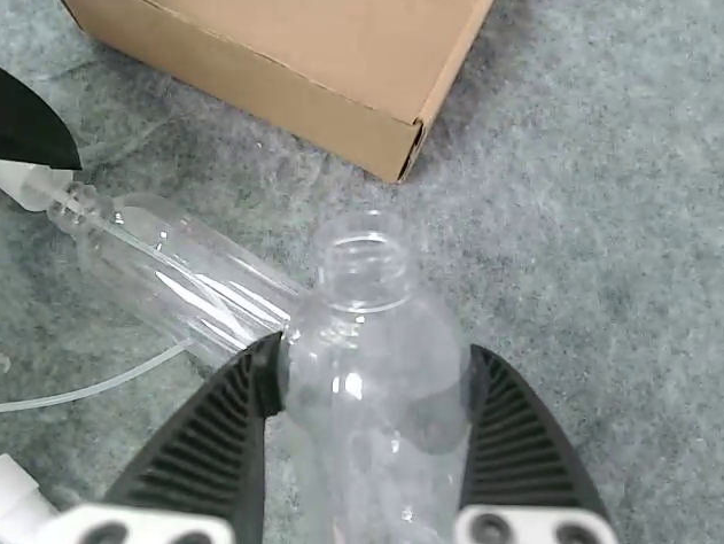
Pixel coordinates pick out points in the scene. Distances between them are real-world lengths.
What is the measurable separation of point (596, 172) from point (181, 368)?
210mm

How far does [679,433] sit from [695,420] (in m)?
0.010

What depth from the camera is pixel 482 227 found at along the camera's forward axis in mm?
237

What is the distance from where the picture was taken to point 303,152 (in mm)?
233

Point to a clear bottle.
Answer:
(370, 329)

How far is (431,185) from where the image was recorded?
23.9 centimetres

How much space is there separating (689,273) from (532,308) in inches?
3.24

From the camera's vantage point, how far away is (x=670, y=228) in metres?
0.249

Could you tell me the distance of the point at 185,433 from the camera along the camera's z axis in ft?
0.312

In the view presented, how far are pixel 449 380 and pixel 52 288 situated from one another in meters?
0.168

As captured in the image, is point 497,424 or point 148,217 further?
point 148,217

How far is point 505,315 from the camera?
22.8cm

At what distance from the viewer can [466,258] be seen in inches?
9.14

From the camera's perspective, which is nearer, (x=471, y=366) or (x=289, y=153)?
(x=471, y=366)

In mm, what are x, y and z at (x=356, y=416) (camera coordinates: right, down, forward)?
(-1, 36, 130)

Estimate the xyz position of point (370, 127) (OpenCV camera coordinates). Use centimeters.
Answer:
(0.3, -5.3, 19.0)

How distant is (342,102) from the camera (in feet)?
0.595
